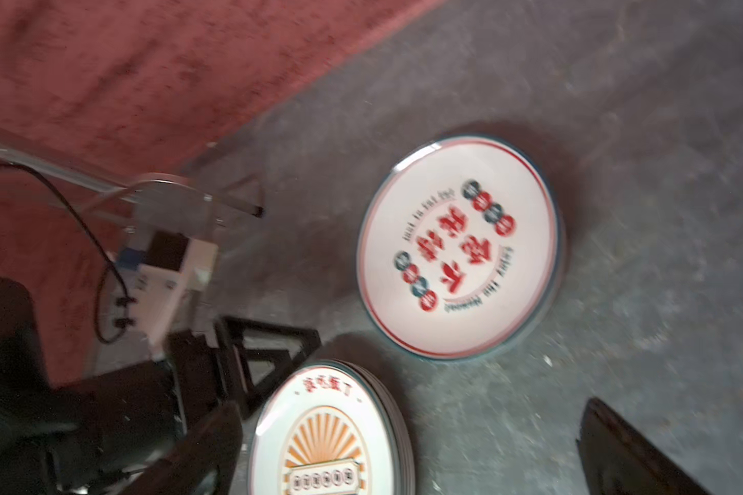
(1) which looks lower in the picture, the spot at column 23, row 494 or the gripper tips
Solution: the spot at column 23, row 494
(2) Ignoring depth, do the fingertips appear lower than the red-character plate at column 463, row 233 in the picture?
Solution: yes
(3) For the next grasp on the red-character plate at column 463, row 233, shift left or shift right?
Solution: right
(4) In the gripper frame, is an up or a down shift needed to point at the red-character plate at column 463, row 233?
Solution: down
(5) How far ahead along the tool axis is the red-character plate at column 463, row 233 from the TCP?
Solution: around 23.0cm
